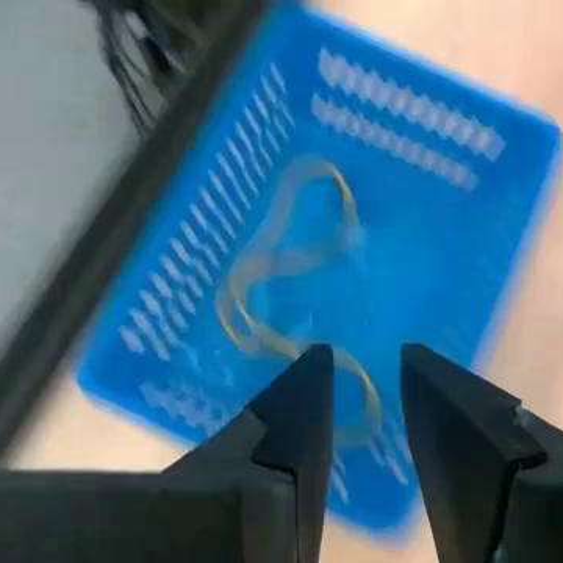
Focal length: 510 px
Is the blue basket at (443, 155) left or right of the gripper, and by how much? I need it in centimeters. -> right 3.8
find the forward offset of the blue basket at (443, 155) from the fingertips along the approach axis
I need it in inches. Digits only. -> 4.6
